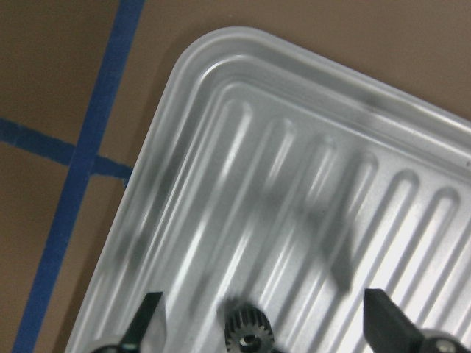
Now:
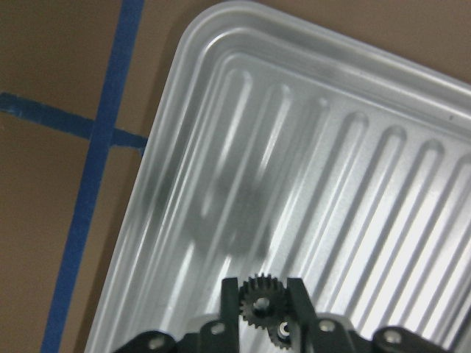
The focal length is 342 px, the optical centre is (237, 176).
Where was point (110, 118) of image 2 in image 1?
[93, 144]
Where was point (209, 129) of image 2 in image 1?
[202, 162]
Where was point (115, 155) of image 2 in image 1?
[96, 185]
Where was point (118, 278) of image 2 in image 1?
[90, 322]
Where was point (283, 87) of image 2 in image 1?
[286, 122]
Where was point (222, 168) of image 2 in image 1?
[214, 205]
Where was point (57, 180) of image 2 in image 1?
[29, 209]
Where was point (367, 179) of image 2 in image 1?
[374, 227]
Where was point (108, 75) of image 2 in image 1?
[94, 97]
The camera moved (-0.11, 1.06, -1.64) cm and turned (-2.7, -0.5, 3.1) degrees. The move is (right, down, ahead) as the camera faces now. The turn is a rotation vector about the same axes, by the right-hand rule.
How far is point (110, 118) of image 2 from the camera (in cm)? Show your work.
Match in image 1: (93, 144)
Lens distortion: small
Without the rotation = (93, 144) rotated by (2.7, 0.5, -3.1) degrees = (94, 136)
Shift in y = 136 - 118 = 18 px
Pixels from centre = 136 - 176 = -40 px
Depth = (focal length * move down - pixels from centre * move ahead) / shift = (342 * 1.06 - (-40) * (-1.64)) / 18 = (362.52 - 65.6) / 18 = 296.92 / 18 = 16.5 cm
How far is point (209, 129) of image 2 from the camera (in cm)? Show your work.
Match in image 1: (202, 162)
Lens distortion: small
Without the rotation = (202, 162) rotated by (2.7, 0.5, -3.1) degrees = (204, 148)
Shift in y = 148 - 129 = 19 px
Pixels from centre = 148 - 176 = -28 px
Depth = (focal length * move down - pixels from centre * move ahead) / shift = (342 * 1.06 - (-28) * (-1.64)) / 19 = (362.52 - 45.92) / 19 = 316.6 / 19 = 16.7 cm
